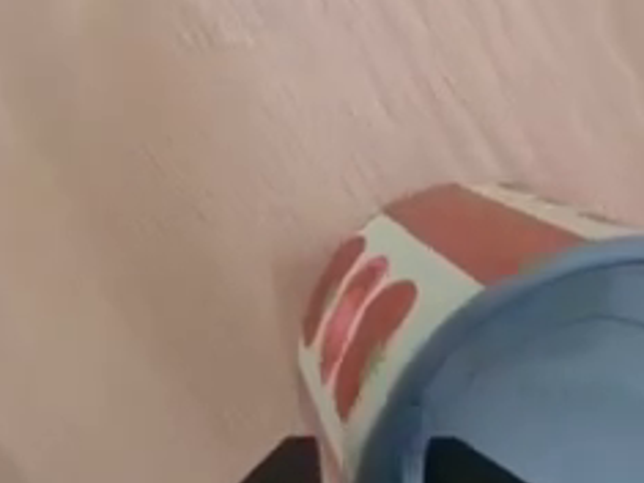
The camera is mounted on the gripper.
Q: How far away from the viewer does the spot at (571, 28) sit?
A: approximately 158 mm
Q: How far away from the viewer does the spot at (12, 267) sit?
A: approximately 151 mm
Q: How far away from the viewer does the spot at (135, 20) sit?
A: approximately 147 mm
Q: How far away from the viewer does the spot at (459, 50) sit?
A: approximately 156 mm
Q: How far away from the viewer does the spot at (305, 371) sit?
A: approximately 145 mm
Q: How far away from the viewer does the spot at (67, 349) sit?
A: approximately 155 mm
